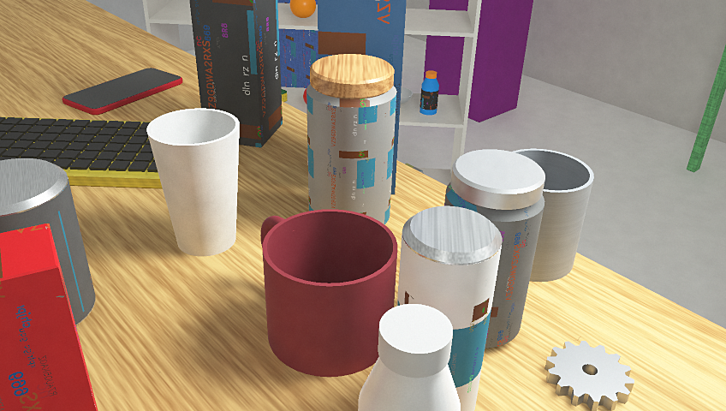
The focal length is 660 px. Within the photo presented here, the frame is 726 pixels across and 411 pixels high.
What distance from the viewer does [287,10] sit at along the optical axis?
5.919 ft

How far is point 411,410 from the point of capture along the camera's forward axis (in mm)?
267

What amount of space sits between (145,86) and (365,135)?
445 mm

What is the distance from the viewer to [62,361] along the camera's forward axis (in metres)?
0.292

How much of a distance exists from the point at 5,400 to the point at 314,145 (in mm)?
311

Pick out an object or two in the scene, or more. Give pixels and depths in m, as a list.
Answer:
- can (453, 282): 0.335 m
- phone (121, 91): 0.836 m
- gear (593, 386): 0.423 m
- mug (323, 312): 0.408 m

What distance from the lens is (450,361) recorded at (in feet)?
1.191

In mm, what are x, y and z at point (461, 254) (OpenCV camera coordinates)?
(50, 25, 330)

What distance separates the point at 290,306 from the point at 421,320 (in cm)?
16.0

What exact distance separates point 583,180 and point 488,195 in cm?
16.7

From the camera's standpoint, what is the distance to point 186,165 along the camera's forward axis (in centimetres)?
49.5

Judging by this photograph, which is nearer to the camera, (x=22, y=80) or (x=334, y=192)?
(x=334, y=192)

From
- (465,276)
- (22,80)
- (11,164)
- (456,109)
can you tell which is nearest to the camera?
(465,276)

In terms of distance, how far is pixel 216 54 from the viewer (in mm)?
682

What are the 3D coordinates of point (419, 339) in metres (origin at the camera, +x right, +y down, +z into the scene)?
(0.023, 0.053, 0.262)

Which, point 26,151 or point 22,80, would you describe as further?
point 22,80

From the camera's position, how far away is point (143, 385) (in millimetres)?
426

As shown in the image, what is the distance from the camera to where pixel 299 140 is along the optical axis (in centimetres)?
74.4
